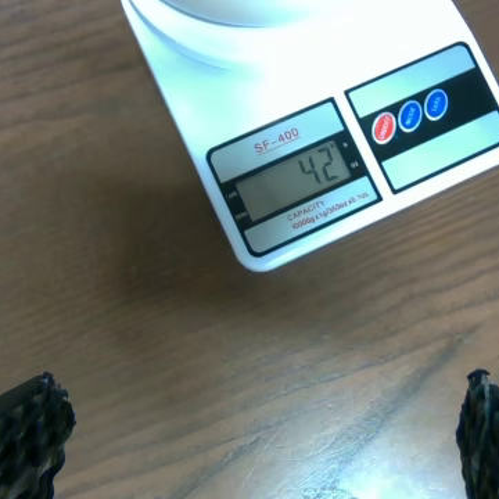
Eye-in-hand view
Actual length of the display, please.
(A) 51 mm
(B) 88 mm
(A)
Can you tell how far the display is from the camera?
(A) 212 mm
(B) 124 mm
(A)
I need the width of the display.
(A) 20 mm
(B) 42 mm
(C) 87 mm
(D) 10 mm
(A)
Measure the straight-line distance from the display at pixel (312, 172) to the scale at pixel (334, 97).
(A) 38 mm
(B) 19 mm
(A)
